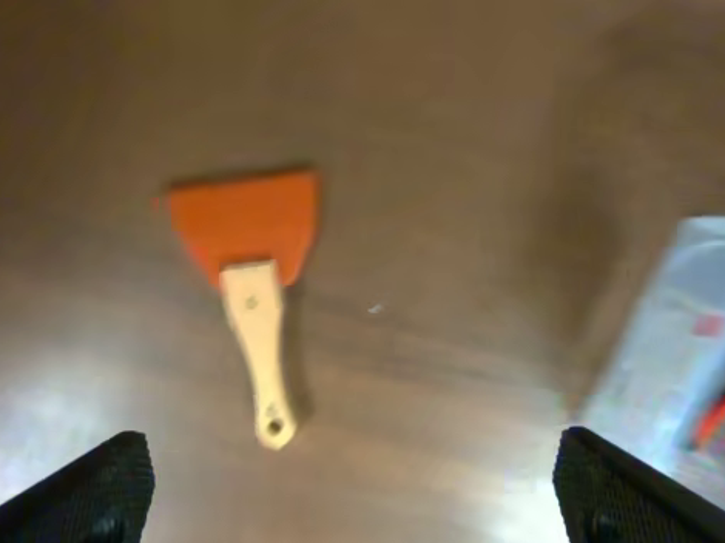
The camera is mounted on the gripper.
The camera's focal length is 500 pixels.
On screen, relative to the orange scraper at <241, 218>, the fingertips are lower.
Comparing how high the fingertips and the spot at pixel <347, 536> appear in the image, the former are higher.
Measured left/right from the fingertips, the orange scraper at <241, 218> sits 7 centimeters to the left.
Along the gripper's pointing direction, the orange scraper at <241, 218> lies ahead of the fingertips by 23 centimeters.
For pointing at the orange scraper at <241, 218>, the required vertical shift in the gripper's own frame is down.
